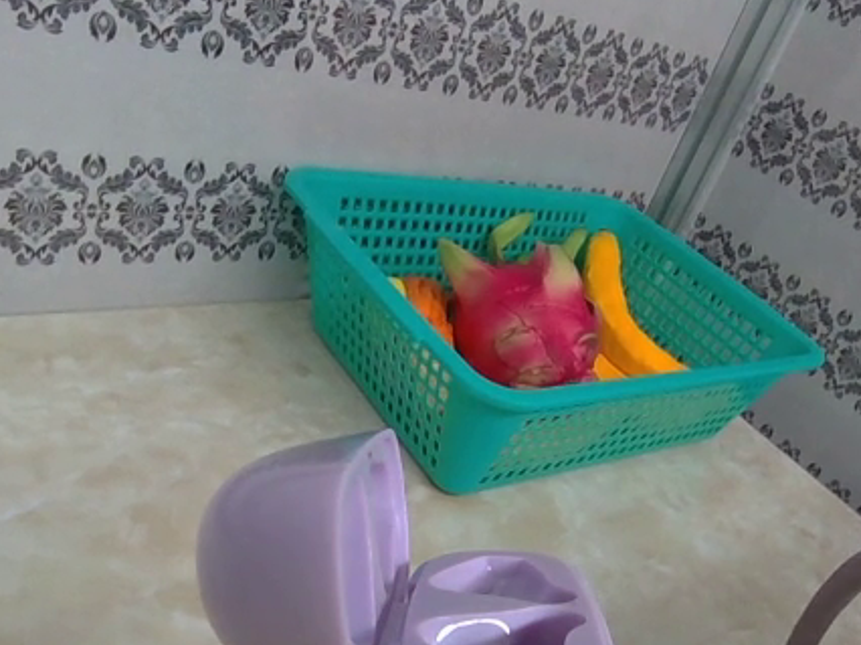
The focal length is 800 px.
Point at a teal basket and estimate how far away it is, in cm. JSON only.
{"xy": [475, 431], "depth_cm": 43.6}
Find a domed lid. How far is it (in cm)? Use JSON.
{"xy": [304, 536], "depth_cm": 6.5}
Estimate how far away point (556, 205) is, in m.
0.683
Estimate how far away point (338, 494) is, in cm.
6.7
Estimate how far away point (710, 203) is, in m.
0.794
